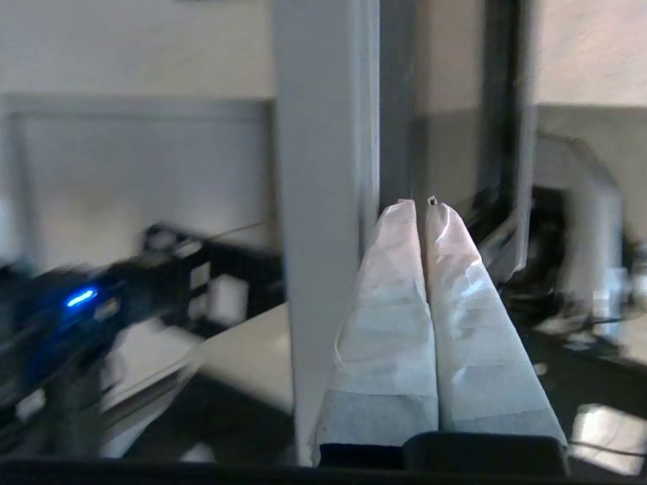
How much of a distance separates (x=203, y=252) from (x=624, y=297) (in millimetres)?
822

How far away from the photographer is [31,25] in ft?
2.05

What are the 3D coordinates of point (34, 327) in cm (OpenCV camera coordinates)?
(-28.7, 8.5, 48.3)

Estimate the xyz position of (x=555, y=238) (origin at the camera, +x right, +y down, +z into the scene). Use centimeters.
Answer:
(48.5, -0.8, 89.5)

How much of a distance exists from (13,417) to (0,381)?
0.150 feet

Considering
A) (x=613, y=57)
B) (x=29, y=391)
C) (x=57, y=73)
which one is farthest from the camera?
(x=57, y=73)

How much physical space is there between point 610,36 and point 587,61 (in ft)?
0.07

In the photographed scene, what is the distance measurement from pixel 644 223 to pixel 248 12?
91.2 cm

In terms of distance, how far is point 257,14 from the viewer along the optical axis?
1.455 feet

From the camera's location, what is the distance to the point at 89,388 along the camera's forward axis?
0.54m

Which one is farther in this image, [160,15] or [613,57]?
[160,15]

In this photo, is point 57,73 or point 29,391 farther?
point 57,73

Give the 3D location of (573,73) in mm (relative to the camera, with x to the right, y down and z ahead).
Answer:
(186, -127, 317)

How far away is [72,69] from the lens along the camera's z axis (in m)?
0.60

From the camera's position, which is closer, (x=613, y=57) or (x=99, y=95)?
(x=613, y=57)

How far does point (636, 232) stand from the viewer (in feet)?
3.00

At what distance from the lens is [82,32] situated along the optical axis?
0.58 m

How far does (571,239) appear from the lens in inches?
33.71

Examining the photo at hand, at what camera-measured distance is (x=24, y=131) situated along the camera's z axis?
70.8 centimetres

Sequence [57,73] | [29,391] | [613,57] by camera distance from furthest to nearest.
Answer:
[57,73] > [29,391] > [613,57]

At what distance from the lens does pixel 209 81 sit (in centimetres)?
49.3

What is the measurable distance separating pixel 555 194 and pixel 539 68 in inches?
24.14

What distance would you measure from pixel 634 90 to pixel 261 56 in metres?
0.33
